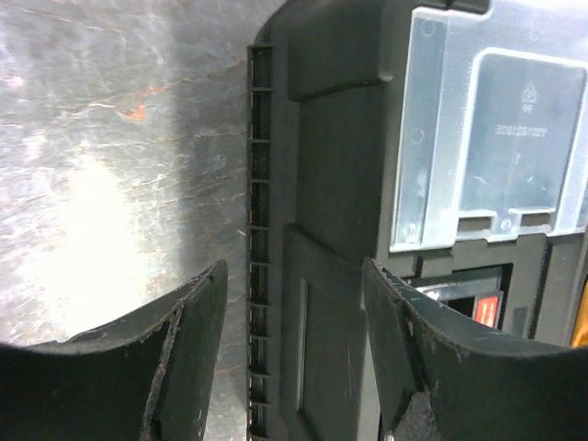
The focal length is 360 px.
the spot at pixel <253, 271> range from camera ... 9.8 inches
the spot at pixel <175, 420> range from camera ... 3.4 inches
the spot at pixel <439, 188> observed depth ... 6.5 inches
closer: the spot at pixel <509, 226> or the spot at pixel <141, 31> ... the spot at pixel <509, 226>
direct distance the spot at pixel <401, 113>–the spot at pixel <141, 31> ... 9.4 inches
